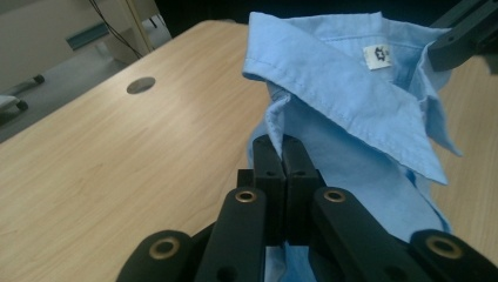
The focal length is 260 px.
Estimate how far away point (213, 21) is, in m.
0.57
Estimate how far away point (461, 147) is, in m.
0.24
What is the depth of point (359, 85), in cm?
11.5
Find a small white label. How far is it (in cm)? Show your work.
Location: (376, 52)
Opposite edges: (375, 45), (379, 68)
Apparent size = sqrt((379 - 375)^2 + (68 - 45)^2) = 23 px
Real size ≈ 1.4 cm
Distance from the camera = focal length * real size / apparent size = 260 * 1.4 / 23 = 15.8 cm
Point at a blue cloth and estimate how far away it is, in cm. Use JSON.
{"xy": [362, 113], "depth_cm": 11.0}
